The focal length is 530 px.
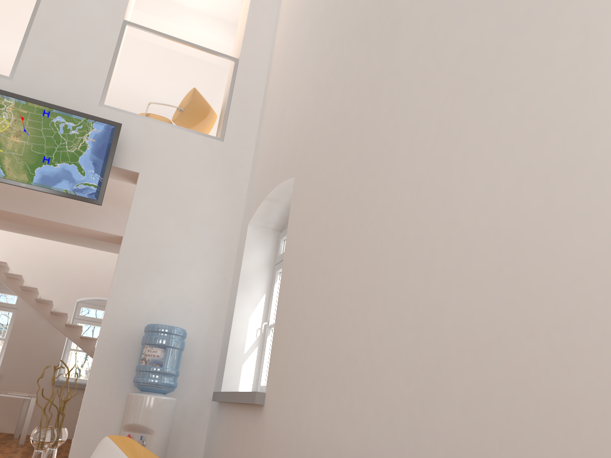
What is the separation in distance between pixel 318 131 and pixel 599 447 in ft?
9.61

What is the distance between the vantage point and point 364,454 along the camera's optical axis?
2203 millimetres

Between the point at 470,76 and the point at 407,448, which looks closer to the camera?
the point at 407,448

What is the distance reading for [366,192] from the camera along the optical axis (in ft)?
9.18

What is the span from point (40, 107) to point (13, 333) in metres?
6.85

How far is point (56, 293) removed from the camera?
1059 cm

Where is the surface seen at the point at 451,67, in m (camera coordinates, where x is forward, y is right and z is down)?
(2.27, 0.63, -0.69)

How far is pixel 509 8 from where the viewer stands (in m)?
1.97

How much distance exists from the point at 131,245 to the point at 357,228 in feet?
9.92

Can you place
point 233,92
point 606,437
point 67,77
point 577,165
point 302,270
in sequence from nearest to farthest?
point 606,437 → point 577,165 → point 302,270 → point 67,77 → point 233,92

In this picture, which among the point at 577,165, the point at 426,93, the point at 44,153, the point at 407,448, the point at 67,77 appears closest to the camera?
the point at 577,165

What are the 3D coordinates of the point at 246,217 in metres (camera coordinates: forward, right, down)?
(5.44, -0.60, -0.12)

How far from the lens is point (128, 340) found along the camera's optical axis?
15.9 ft

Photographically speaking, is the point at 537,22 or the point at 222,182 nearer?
the point at 537,22

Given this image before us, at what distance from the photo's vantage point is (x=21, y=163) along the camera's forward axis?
4.83 meters

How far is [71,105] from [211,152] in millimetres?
1442

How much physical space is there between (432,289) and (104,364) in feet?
12.1

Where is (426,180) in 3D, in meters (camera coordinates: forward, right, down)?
(2.24, 0.51, -0.20)

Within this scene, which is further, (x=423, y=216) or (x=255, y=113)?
(x=255, y=113)

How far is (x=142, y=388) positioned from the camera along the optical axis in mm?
4473

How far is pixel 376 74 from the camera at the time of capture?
3041mm

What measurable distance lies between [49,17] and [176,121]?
1625 mm

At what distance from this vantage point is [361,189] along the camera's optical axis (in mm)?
2869
